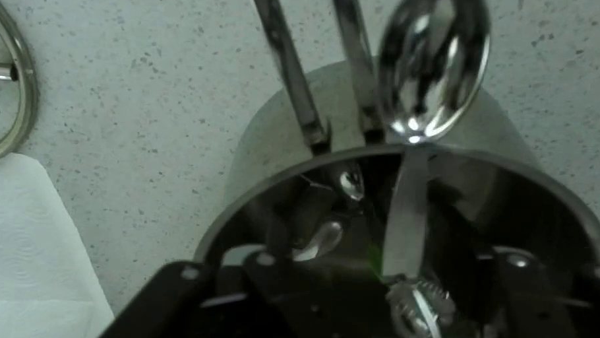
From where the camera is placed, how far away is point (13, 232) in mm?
317

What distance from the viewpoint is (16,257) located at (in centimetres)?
32.7

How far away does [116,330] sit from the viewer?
93mm

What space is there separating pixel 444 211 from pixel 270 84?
0.132 meters

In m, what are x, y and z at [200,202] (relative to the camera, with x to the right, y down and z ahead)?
(-0.064, 0.021, 0.306)

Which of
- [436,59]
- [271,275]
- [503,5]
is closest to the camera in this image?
[271,275]

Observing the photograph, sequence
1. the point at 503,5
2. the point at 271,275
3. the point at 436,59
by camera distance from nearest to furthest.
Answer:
1. the point at 271,275
2. the point at 436,59
3. the point at 503,5

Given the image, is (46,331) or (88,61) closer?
(88,61)

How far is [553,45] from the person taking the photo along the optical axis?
0.245m

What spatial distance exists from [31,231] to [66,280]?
1.88 inches

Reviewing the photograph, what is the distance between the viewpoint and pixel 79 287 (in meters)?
0.347

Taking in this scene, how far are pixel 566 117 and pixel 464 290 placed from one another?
17.0 cm

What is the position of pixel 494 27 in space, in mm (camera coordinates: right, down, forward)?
(93, -68, 240)

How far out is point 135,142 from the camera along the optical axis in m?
0.283

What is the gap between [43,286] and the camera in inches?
13.47

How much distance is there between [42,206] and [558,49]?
31.3 centimetres

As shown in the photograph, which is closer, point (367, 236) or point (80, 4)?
point (80, 4)

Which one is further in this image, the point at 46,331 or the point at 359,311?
the point at 46,331

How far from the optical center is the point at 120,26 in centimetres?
24.4

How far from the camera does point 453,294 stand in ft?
0.479

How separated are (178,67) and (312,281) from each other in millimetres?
160

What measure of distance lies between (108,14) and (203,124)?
0.245 ft

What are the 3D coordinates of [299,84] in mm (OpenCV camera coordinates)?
(-1, -27, 159)
